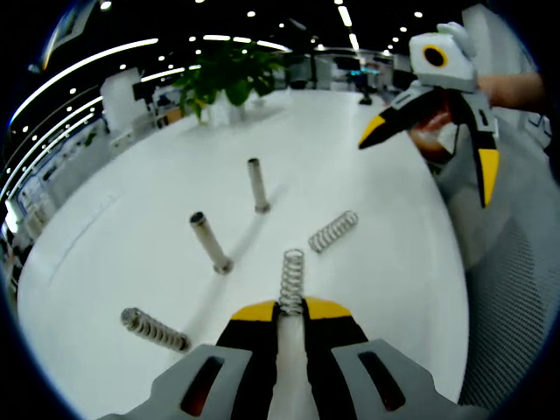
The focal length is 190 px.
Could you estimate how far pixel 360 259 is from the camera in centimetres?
14.3

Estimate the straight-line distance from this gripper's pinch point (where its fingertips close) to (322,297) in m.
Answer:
0.024

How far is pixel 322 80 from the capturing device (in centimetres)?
392.3

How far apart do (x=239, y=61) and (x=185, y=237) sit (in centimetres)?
49.6

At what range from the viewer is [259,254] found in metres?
0.157

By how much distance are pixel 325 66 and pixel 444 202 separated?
17.398 ft

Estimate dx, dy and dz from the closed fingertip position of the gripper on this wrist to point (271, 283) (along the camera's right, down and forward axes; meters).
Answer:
(-0.014, -0.006, 0.019)

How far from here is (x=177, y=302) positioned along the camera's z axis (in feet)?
0.400

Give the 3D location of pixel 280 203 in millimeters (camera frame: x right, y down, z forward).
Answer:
(-6, -12, 206)

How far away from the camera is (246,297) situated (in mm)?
126

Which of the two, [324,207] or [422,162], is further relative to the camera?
[422,162]

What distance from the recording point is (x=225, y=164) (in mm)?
299

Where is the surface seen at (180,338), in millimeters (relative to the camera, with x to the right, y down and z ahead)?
(-72, 85, 92)

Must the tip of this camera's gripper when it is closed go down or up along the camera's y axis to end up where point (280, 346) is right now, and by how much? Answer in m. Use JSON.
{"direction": "down", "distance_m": 0.027}

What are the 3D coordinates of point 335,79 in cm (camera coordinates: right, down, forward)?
(129.8, -351.5, 377.4)

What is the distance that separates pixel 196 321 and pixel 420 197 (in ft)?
0.908

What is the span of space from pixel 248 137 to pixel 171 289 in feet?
1.192

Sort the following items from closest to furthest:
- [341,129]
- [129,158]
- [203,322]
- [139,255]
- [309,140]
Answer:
[203,322]
[139,255]
[309,140]
[341,129]
[129,158]

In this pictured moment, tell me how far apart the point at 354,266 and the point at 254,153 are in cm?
26.3

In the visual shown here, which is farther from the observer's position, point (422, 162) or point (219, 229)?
point (422, 162)

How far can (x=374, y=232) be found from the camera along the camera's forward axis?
0.163 meters

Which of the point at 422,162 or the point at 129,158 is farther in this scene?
the point at 129,158

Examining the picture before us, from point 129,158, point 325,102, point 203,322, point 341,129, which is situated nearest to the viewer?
point 203,322

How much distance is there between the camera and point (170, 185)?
269 mm

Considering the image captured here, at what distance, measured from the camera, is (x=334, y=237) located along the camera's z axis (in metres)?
0.158

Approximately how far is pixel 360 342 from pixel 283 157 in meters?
0.281

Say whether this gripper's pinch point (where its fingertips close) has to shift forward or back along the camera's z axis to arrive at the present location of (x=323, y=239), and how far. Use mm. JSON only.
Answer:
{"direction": "forward", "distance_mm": 40}
